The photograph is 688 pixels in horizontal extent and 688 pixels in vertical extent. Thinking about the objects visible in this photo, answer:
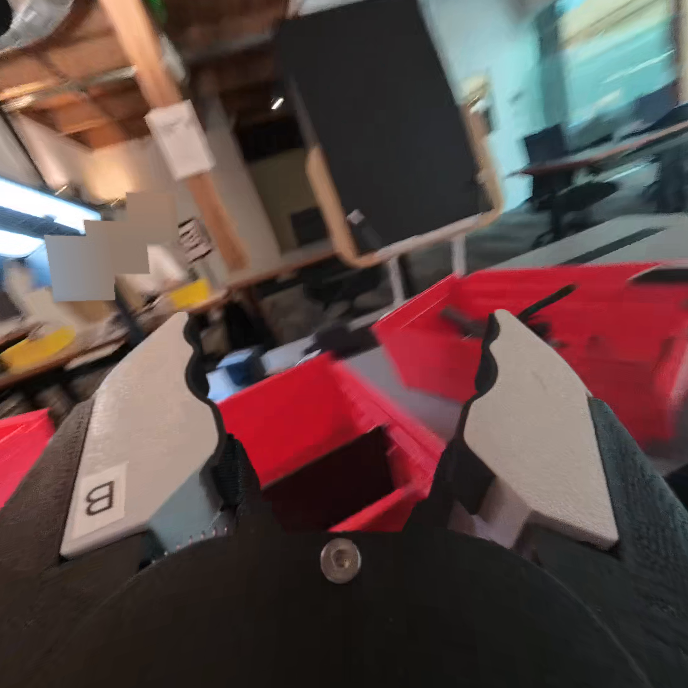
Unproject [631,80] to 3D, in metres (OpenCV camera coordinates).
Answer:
(3.851, -3.552, 4.335)

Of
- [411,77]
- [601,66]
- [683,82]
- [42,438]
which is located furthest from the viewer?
[601,66]

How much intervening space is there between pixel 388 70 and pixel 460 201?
0.880 ft

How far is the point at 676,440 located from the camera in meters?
0.29

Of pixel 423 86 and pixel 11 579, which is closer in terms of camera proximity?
pixel 11 579

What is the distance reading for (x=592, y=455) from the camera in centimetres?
6.9

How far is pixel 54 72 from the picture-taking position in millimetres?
3180

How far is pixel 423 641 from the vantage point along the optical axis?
0.143ft

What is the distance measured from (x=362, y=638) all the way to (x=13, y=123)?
176.6 cm

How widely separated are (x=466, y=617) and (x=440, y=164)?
69.0cm

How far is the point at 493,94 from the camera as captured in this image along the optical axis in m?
4.67

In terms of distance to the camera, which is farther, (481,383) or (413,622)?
(481,383)

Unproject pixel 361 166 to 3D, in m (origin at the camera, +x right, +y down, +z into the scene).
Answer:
(0.031, -0.321, 0.587)

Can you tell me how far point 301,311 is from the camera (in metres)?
3.67

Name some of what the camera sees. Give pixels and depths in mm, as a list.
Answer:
- divided red bin [325,405]: 414 mm

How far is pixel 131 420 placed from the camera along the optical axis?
0.08 metres

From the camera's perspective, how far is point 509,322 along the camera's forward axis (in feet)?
0.36

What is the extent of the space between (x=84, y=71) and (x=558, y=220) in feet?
16.51
